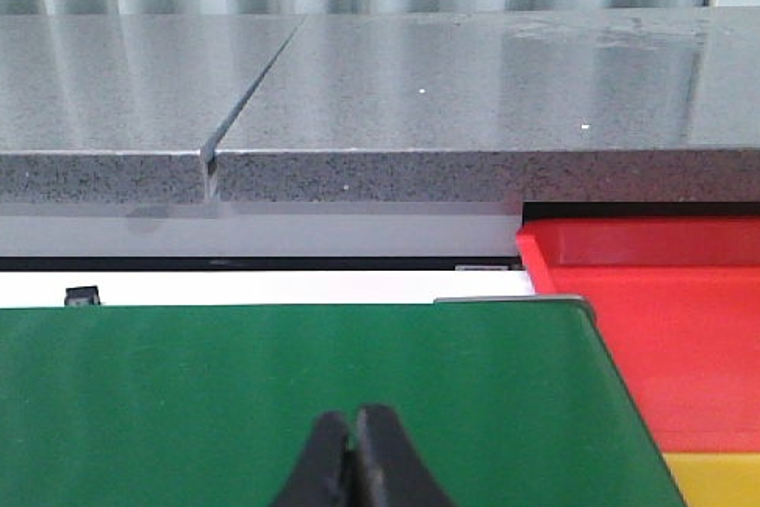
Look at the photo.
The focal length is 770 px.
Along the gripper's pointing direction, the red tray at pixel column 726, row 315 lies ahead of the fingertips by 14 inches.
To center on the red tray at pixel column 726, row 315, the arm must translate right.
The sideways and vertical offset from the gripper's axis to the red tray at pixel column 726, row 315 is 9 inches to the right and 5 inches down.
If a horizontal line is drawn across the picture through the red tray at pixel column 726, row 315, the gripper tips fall below it.
